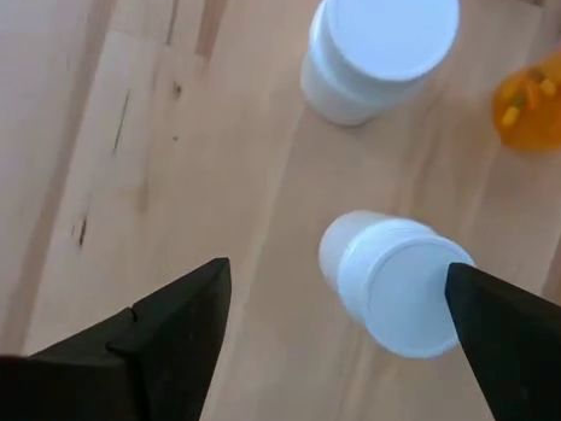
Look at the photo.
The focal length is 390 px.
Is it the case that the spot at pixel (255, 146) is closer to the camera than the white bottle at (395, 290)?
no
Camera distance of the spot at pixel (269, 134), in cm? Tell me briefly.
The estimated depth of the spot at pixel (269, 134) from the camera is 17.1 centimeters.
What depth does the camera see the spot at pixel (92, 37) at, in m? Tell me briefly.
The spot at pixel (92, 37) lies at roughly 0.168 meters from the camera.
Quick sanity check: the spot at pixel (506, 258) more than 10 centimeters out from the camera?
yes
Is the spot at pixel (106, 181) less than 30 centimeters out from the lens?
yes
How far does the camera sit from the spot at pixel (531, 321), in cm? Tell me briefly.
Relative to the camera, the spot at pixel (531, 321) sits at a depth of 7.0 centimeters.
